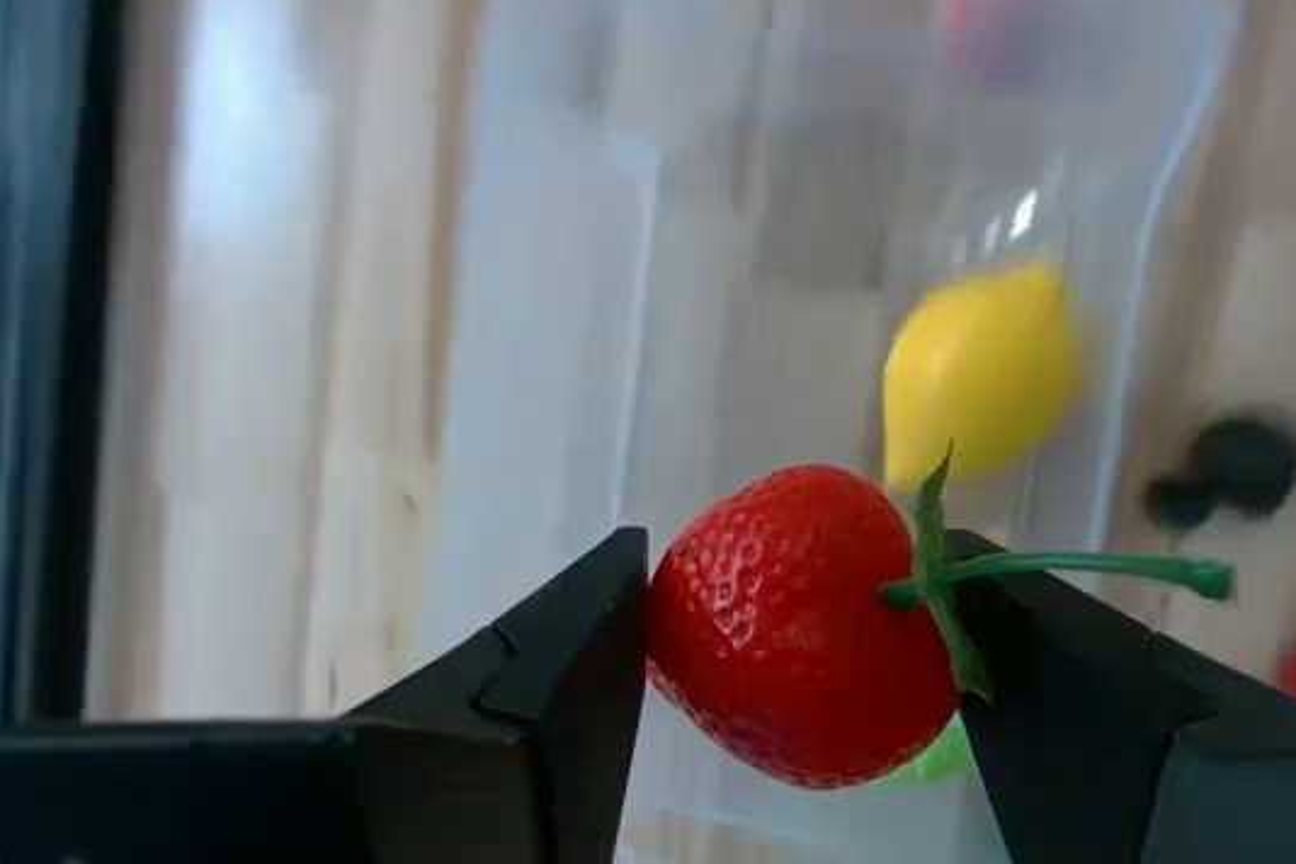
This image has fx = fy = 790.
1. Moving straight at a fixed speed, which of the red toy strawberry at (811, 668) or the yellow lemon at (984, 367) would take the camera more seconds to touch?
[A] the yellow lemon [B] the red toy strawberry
A
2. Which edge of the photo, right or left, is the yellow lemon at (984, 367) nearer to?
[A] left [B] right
B
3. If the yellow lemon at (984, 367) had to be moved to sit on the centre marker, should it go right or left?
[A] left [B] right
A
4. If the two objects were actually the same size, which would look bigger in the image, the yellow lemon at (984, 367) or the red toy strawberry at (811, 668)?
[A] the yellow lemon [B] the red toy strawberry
B
